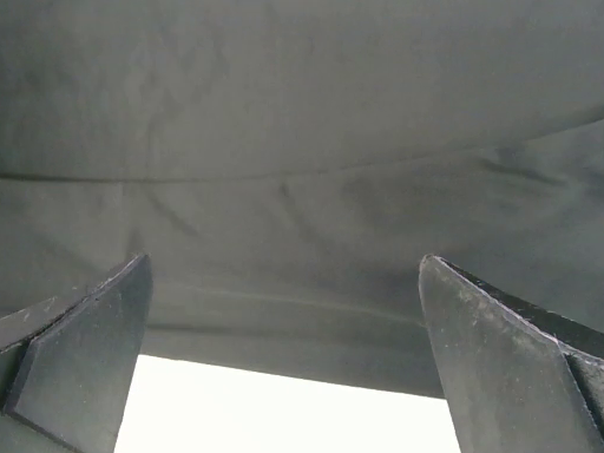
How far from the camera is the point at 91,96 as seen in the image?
0.260m

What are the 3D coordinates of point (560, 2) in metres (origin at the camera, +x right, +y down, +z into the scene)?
(0.105, -0.091, 0.186)

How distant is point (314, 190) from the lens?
23.0cm

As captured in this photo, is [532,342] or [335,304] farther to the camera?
[335,304]

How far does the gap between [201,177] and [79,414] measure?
0.163 meters

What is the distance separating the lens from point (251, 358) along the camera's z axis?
25.5 centimetres

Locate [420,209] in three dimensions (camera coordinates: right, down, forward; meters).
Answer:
(0.055, -0.008, 0.216)

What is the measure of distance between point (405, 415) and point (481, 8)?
0.631ft

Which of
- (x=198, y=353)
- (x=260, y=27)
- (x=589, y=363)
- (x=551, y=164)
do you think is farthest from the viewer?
(x=198, y=353)

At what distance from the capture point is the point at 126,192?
0.863 feet

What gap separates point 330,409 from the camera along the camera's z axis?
0.806 feet

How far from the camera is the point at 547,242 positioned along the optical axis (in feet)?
0.664

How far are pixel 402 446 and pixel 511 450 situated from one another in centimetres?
16.0

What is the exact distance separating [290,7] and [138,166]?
0.391 feet

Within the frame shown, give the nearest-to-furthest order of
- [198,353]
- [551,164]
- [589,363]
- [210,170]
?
[589,363]
[551,164]
[210,170]
[198,353]

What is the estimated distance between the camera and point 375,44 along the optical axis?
0.689 feet

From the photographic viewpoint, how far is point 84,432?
0.101m

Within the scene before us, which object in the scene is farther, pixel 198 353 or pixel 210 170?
pixel 198 353

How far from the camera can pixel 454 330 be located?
0.401ft

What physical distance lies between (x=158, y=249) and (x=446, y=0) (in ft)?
0.633

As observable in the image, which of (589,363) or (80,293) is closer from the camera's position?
(589,363)

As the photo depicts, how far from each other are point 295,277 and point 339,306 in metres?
0.026

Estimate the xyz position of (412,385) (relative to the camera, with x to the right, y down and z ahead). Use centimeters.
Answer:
(5.4, 7.8, 23.1)
